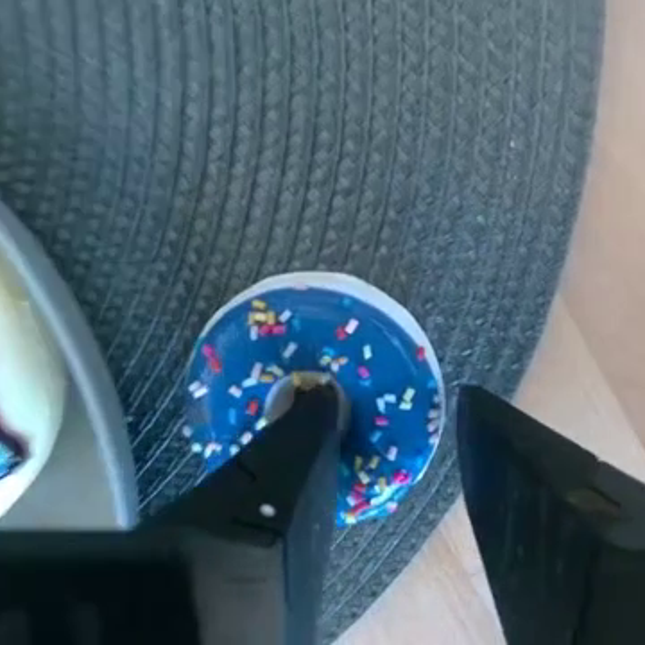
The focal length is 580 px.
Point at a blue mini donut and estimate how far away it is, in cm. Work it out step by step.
Pixel: (309, 323)
Edge pixels: (197, 340), (438, 439)
Size in pixels = sqrt((438 - 197)^2 + (439 - 340)^2) = 261 px
Actual size ≈ 4.5 cm
Depth = focal length * actual size / size in pixels = 580 * 4.5 / 261 = 10.0 cm
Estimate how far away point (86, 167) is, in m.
0.118
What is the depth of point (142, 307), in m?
0.123
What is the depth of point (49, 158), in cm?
11.8
